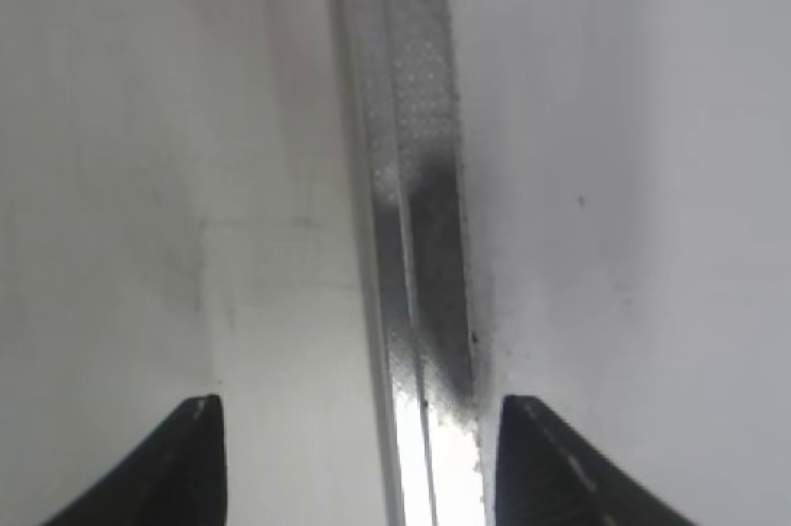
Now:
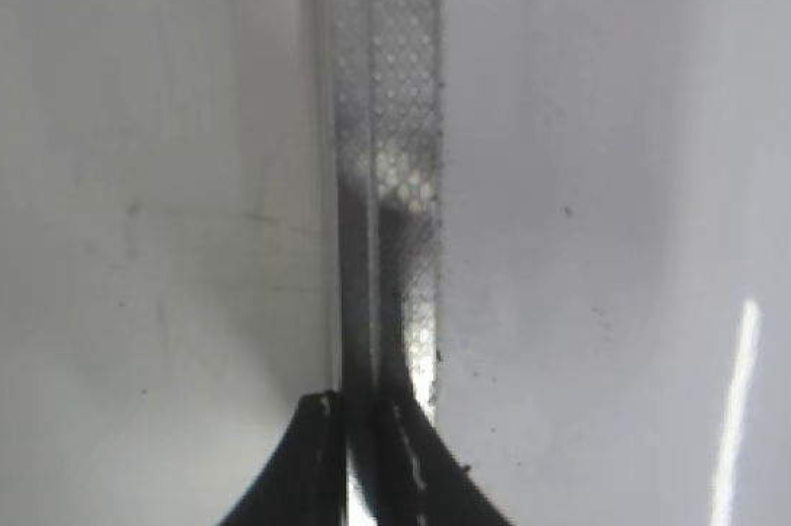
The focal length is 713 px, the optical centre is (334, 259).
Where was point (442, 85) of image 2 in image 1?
[457, 97]
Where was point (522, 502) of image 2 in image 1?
hidden
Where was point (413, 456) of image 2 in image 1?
on the gripper
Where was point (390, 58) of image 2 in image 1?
[410, 78]
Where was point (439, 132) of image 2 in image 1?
[458, 138]
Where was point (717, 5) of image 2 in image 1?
[690, 20]
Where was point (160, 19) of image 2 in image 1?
[227, 67]
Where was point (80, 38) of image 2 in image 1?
[166, 86]
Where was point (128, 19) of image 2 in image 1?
[203, 69]
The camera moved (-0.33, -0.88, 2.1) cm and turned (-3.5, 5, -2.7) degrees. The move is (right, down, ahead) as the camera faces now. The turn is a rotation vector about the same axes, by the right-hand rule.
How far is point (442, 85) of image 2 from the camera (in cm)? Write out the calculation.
Match in image 1: (457, 97)
Lens distortion: small
With the camera's turn undone = (457, 97) rotated by (3.5, -5, 2.7) degrees = (404, 57)
Parallax in x = 404 - 442 = -38 px
Pixels from centre = 404 - 334 = 70 px
Depth = (focal length * move right - pixels from centre * move ahead) / parallax = (713 * (-0.33) - 70 * 2.1) / (-38) = (-235.29 - 147) / (-38) = -382.29 / (-38) = 10.1 cm
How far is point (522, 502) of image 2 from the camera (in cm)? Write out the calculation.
Match in image 1: hidden, so can't triangulate
Depth by eye: about 12.9 cm
